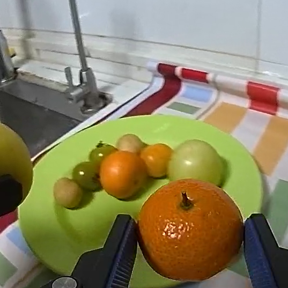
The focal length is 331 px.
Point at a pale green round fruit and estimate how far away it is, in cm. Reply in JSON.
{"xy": [196, 163], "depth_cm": 27.5}
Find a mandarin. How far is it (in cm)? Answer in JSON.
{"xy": [191, 229], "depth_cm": 10.7}
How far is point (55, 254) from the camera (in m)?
0.227
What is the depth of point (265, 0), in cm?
36.0
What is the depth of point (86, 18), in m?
0.528
